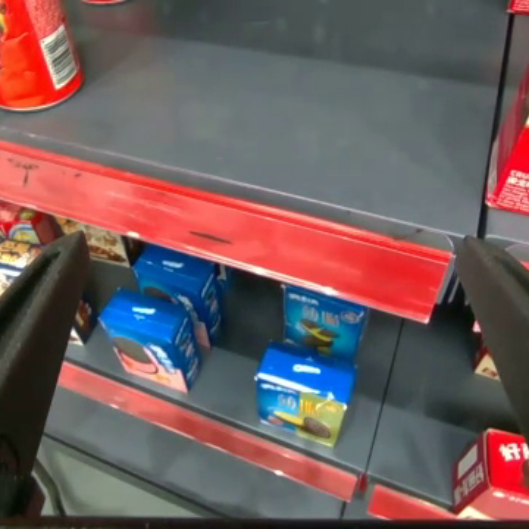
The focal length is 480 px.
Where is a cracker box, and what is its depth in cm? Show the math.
Position in the image: (304, 381)
Edges: (256, 376), (348, 406)
Size in the image = sqrt((348 - 256)**2 + (406 - 376)**2) = 97 px
Actual size ~ 9.8 cm
Distance from the camera = focal length * actual size / size in the image = 480 * 9.8 / 97 = 48.5 cm
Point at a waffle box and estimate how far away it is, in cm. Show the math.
Position in the image: (144, 322)
Edges: (100, 319), (200, 355)
Size in the image = sqrt((200 - 100)**2 + (355 - 319)**2) = 106 px
Actual size ~ 13.4 cm
Distance from the camera = focal length * actual size / size in the image = 480 * 13.4 / 106 = 60.7 cm
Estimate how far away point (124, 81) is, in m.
0.350
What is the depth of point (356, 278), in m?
0.252
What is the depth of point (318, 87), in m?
0.324
